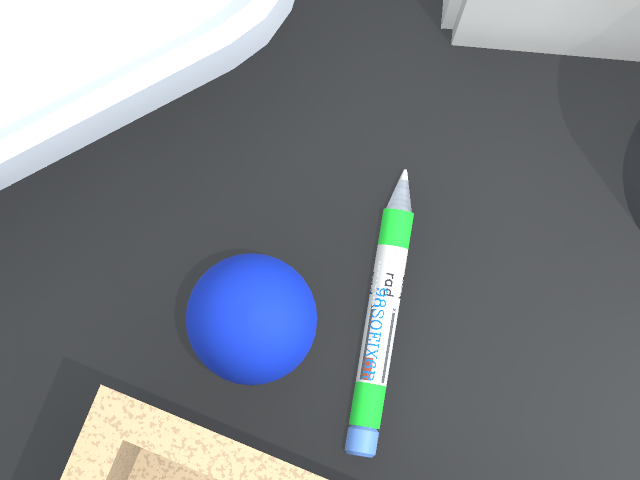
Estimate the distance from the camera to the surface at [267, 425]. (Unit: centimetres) About 63.8 cm
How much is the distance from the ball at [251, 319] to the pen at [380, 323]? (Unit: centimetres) About 4.7 cm
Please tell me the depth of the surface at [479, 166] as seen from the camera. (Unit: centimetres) About 64.7 cm
